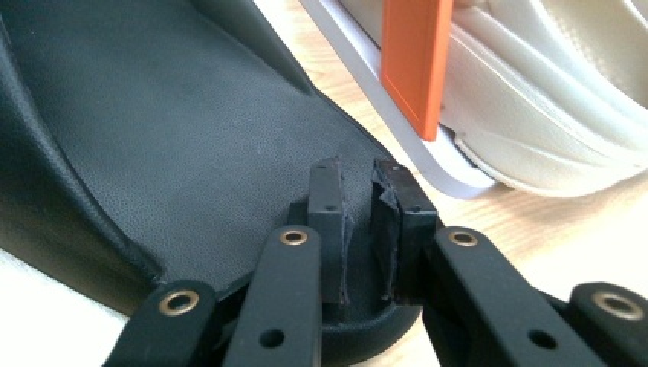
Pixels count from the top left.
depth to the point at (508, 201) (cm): 16
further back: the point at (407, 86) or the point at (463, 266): point at (407, 86)
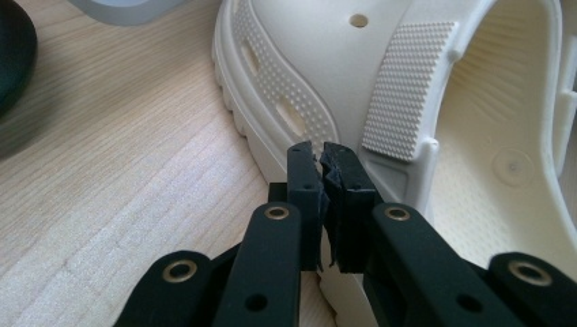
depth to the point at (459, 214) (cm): 17
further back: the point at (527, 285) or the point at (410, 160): point at (410, 160)
